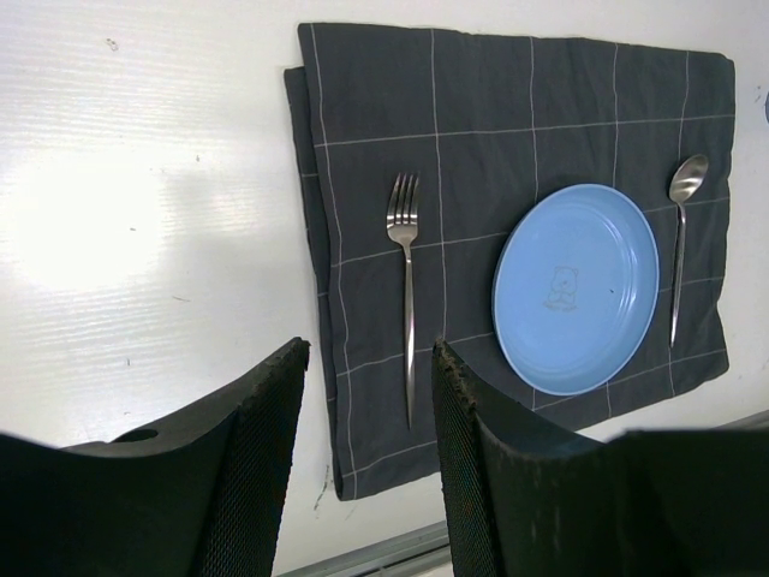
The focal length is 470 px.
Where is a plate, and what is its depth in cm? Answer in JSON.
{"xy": [577, 289], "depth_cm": 46.6}
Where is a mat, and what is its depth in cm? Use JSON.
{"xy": [367, 289], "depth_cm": 37.8}
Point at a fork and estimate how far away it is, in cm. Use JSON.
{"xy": [406, 283], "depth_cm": 38.9}
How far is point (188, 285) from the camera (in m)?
0.334
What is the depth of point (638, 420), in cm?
53.9
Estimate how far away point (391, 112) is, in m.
0.364
